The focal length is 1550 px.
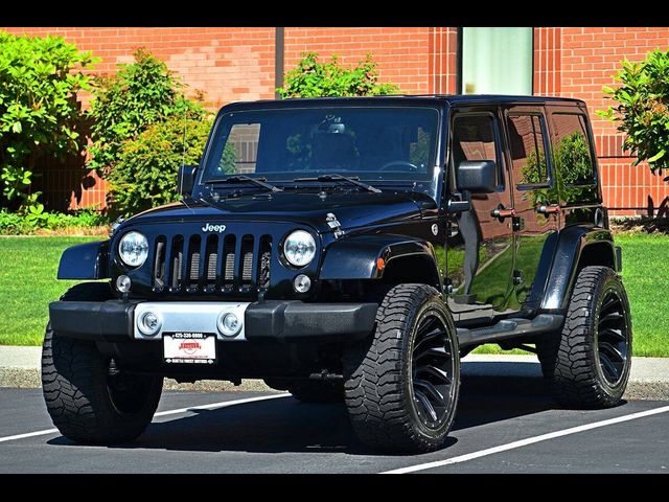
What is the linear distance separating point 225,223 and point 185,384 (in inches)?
140

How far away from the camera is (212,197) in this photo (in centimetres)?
936

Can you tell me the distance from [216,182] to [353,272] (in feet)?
6.57

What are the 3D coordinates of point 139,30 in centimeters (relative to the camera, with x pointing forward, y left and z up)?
(2814, 354, 399)

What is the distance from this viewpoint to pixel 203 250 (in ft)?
27.4

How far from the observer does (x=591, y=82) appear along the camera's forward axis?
24.9 meters

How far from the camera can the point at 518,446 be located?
864 cm

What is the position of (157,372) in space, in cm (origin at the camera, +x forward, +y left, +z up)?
(848, 97, -67)

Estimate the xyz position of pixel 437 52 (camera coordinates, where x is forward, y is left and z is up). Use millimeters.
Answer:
(26188, -1738, 3344)

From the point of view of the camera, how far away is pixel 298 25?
26.9 m

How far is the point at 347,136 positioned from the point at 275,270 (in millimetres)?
1661

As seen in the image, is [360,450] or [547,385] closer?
[360,450]

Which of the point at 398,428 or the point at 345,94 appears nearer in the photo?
the point at 398,428

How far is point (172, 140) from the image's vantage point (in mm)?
24875

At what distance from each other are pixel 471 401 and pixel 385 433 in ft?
9.92

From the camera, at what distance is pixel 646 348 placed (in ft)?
40.9

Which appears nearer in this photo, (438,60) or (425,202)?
(425,202)

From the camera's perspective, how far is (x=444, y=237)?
9.09 metres

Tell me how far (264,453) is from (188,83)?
784 inches

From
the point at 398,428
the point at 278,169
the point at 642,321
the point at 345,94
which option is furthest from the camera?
the point at 345,94

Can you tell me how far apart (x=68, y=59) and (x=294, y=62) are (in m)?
3.96

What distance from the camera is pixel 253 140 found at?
32.6 feet

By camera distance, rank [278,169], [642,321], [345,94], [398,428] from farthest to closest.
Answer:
[345,94] > [642,321] > [278,169] > [398,428]
